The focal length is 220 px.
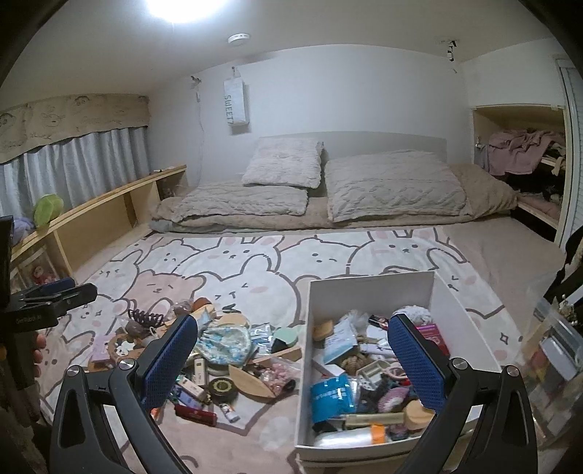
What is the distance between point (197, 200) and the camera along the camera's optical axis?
1.012 m

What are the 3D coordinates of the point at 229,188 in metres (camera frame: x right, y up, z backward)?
(-0.324, 0.317, -1.077)

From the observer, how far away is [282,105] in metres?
1.112

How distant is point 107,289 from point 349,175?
1.136m

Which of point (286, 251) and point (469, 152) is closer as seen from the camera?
point (286, 251)

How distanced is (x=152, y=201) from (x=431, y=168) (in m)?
1.524

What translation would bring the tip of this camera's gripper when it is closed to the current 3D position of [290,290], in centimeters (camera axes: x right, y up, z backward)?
(-1.1, -6.8, -46.0)

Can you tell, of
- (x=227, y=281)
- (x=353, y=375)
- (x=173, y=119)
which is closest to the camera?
(x=353, y=375)

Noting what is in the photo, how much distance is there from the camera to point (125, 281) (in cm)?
66.5

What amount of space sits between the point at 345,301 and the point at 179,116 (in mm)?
1540

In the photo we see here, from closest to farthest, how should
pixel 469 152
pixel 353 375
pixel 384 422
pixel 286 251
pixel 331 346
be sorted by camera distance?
pixel 384 422 → pixel 353 375 → pixel 331 346 → pixel 286 251 → pixel 469 152

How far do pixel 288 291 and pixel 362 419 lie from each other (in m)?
0.393

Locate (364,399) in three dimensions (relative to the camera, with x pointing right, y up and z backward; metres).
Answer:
(0.100, -0.209, -0.257)

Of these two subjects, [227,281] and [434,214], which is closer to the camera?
[227,281]

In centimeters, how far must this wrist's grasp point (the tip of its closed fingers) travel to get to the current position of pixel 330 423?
24.0

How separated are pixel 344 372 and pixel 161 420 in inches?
13.17

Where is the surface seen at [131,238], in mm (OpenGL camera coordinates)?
(-880, 67, -989)

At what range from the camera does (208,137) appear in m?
1.246

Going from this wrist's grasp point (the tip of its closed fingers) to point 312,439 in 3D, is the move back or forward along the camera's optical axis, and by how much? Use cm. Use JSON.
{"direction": "forward", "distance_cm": 8.8}

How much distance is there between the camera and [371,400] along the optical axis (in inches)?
9.94

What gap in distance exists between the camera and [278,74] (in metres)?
1.016

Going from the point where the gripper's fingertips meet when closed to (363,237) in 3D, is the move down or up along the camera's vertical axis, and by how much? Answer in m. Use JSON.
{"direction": "up", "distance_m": 0.085}

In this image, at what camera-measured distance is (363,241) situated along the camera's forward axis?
78.0 centimetres

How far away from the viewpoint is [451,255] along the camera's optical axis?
0.603m

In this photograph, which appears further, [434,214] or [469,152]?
[469,152]

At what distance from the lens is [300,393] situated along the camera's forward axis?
0.214m

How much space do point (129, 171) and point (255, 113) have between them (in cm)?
90.2
